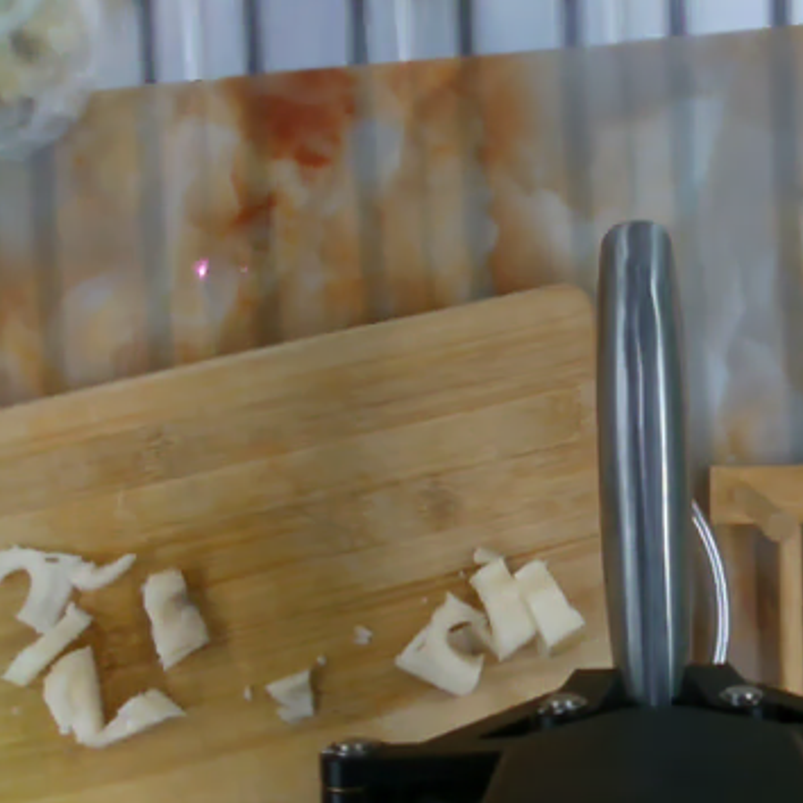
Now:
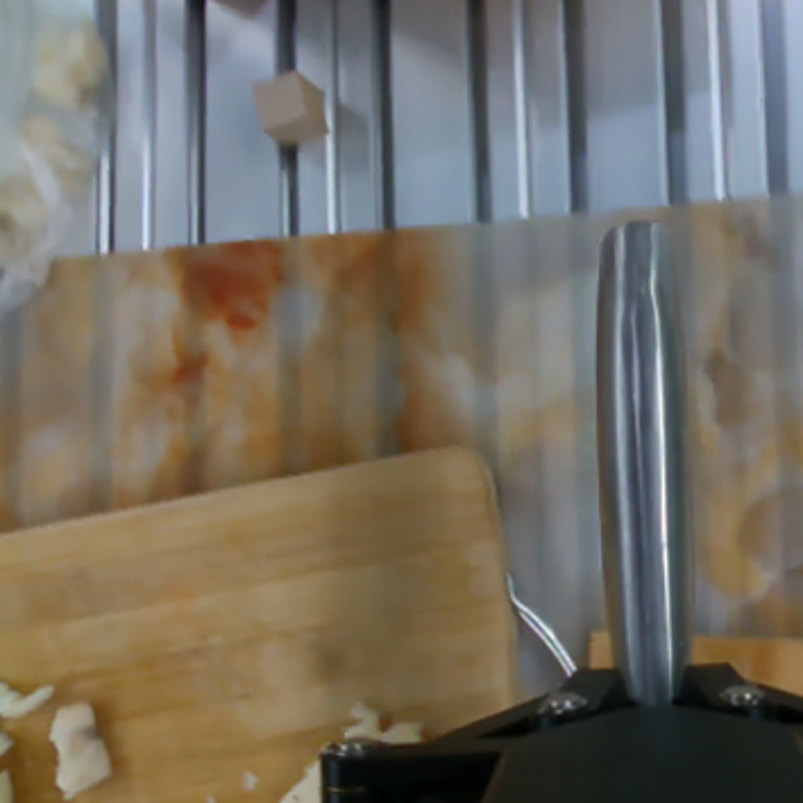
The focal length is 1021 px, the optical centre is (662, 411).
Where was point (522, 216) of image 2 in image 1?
[614, 41]
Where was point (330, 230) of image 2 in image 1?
[402, 53]
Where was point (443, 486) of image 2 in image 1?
[548, 325]
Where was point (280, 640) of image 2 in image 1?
[387, 491]
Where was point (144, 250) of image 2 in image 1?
[193, 80]
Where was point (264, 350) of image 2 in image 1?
[339, 189]
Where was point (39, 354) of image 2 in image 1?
[75, 198]
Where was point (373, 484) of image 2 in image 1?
[478, 325]
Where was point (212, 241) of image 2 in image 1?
[271, 67]
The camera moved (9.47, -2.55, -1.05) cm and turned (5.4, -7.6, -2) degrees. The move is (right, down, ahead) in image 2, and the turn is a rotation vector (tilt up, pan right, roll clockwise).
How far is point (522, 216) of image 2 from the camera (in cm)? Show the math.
Match in image 1: (614, 41)
Lens distortion: small
With the camera's turn undone = (614, 41) rotated by (-5.4, 7.6, 2) degrees = (760, 147)
Shift in x = 760 - 522 = 238 px
Pixels from centre = 760 - 662 = 98 px
Depth = (focal length * move right - pixels from centre * move ahead) / shift = (1021 * 9.47 - 98 * (-1.05)) / 238 = (9668.87 - (-102.9)) / 238 = 9771.77 / 238 = 41.1 cm
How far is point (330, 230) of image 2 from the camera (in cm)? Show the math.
Match in image 1: (402, 53)
Lens distortion: small
With the camera's turn undone = (402, 53) rotated by (-5.4, 7.6, 2) degrees = (558, 159)
Shift in x = 558 - 330 = 228 px
Pixels from centre = 558 - 662 = -104 px
Depth = (focal length * move right - pixels from centre * move ahead) / shift = (1021 * 9.47 - (-104) * (-1.05)) / 228 = (9668.87 - 109.2) / 228 = 9559.67 / 228 = 41.9 cm
